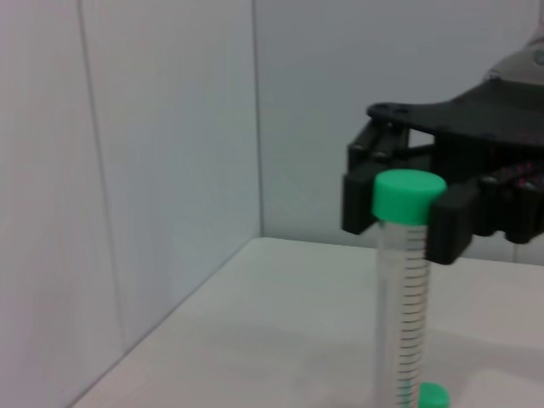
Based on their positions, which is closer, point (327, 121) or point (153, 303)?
point (153, 303)

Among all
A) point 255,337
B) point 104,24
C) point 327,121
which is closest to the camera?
point 104,24

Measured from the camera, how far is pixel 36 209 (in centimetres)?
41.1

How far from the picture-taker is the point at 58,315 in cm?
44.5

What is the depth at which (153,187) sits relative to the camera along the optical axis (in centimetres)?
56.5

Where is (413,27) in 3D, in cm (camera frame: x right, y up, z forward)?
(19.8, 24.1, 70.2)

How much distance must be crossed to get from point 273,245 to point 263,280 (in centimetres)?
13.4

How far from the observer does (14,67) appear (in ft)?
1.239

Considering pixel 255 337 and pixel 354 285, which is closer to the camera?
pixel 255 337

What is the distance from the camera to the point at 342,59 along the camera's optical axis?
0.745 meters

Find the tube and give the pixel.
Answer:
(405,297)

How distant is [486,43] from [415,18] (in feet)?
0.321

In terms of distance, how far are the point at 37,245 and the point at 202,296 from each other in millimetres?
271

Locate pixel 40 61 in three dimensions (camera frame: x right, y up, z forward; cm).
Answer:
(-17.3, 11.1, 40.0)

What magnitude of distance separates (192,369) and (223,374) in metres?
0.032

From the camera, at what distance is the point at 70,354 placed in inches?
18.32

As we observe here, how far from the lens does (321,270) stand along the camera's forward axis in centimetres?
72.4

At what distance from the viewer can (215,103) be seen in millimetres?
688
